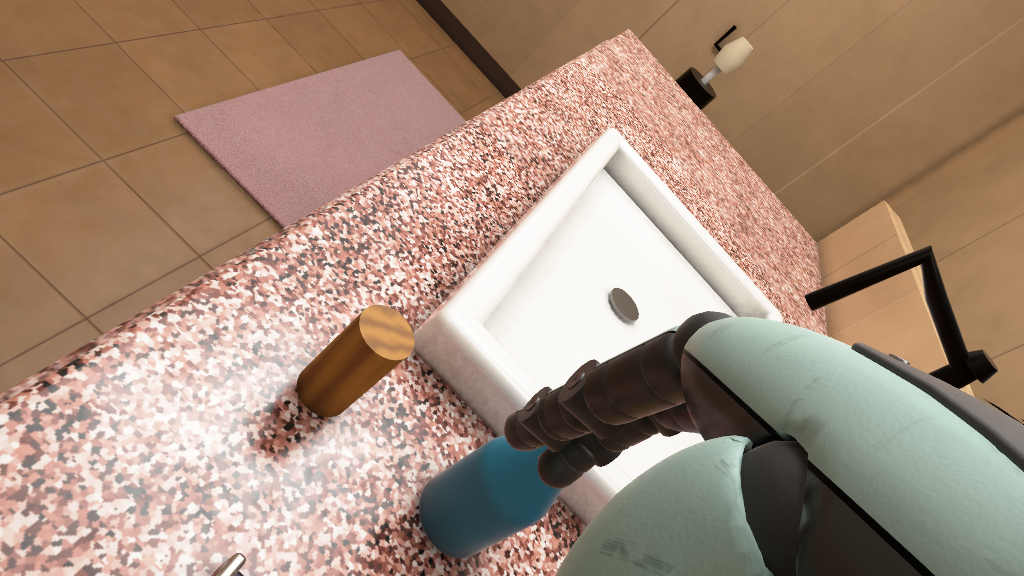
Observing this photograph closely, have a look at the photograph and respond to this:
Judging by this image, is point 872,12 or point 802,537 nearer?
point 802,537

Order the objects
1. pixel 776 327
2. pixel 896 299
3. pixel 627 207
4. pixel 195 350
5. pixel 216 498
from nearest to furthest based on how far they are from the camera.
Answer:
pixel 776 327 < pixel 216 498 < pixel 195 350 < pixel 627 207 < pixel 896 299

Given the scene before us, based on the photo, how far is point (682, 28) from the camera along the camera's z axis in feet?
9.026

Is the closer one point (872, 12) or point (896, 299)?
point (896, 299)

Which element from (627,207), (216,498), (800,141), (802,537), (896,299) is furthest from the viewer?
(800,141)

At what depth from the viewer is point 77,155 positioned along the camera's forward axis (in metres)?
1.460

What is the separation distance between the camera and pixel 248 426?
446 mm

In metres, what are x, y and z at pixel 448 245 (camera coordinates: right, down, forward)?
(-0.068, -0.046, 0.711)

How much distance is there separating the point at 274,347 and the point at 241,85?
1.707 m

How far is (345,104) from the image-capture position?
7.279ft

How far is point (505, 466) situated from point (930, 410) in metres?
0.397

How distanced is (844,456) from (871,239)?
72.52 inches

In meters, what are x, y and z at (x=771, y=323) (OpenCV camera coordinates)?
(0.040, 0.006, 0.103)

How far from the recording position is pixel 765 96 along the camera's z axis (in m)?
2.758

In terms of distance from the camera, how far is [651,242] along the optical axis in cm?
107.8

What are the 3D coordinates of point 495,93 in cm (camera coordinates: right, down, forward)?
(-7.8, -91.6, 310.5)

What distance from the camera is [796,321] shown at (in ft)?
4.519

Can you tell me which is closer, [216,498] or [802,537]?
[802,537]

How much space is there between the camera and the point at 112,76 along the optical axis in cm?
164.7

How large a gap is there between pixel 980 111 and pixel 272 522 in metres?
2.981

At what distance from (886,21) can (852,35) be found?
0.390 ft

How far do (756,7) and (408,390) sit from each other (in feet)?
8.582

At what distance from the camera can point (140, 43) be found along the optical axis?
1772 millimetres
